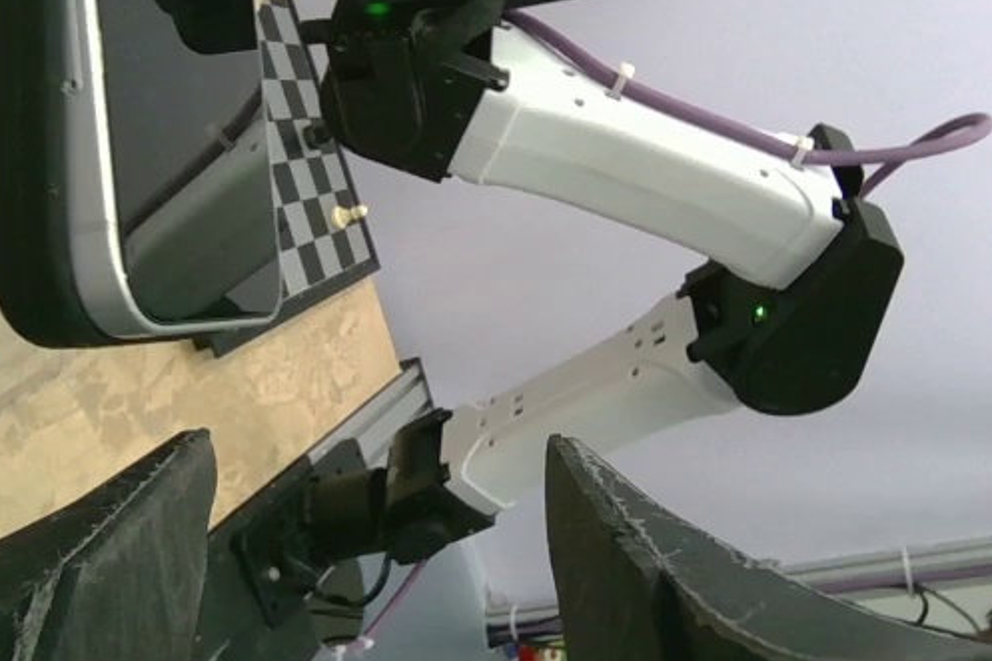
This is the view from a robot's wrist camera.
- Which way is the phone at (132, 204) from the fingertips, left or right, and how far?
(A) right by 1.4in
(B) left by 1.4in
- B
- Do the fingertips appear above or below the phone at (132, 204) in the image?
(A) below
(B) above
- A
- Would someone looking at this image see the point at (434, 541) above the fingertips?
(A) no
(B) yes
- A
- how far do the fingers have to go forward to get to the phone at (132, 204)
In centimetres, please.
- 1.7cm
